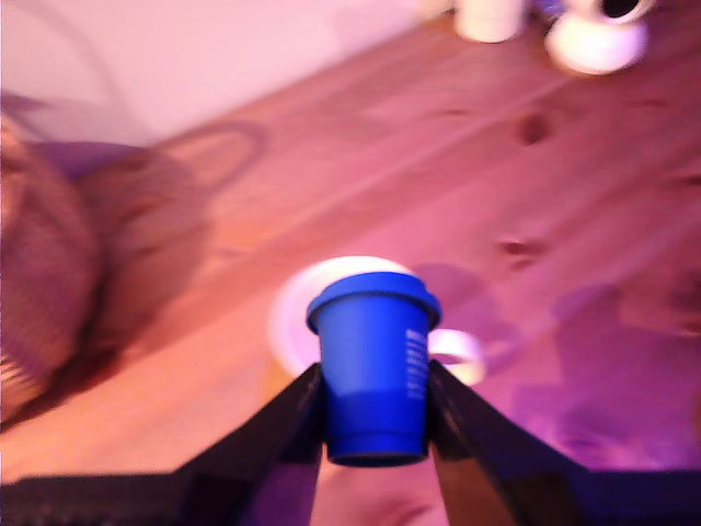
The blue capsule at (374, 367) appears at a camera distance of 108 millimetres.
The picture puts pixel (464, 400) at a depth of 105 millimetres.
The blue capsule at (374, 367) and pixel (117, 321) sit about 322 millimetres from each other.
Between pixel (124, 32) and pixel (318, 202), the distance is 225 millimetres.
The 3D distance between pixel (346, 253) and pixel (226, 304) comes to 100 millimetres.
